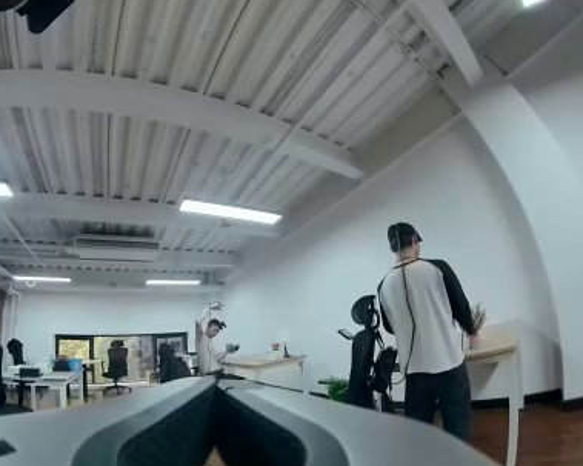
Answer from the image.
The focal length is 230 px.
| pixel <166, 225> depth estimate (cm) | 303.8 |
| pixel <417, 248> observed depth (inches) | 58.4 |
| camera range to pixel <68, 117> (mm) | 1362 |
